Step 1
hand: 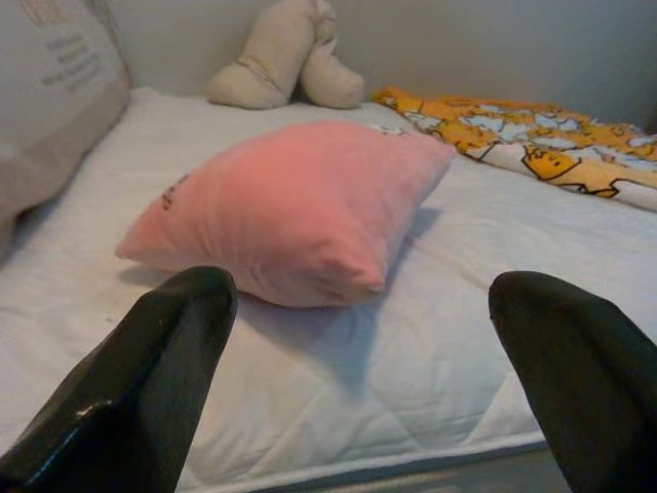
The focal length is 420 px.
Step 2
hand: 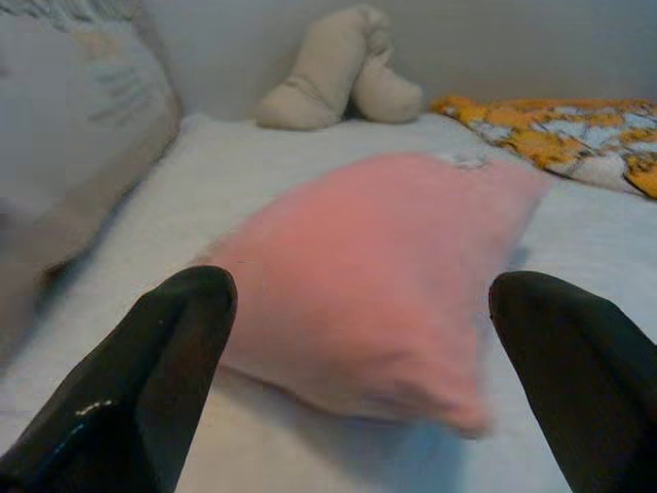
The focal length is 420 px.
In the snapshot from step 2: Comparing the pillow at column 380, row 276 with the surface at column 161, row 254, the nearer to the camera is the pillow at column 380, row 276.
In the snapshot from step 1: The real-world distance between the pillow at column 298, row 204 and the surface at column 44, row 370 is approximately 9.1 inches.
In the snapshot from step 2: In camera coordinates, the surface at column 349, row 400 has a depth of 9.4 inches.
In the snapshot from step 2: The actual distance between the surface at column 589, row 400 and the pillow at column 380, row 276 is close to 7.2 inches.
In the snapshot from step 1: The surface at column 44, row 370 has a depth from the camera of 12.6 inches.
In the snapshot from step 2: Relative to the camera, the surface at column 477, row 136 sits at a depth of 41.5 inches.
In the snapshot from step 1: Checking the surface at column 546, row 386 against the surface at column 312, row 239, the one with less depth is the surface at column 546, row 386.
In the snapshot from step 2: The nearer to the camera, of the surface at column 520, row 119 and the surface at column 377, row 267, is the surface at column 377, row 267.
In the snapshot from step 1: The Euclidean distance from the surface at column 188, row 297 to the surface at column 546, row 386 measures 2.7 inches.
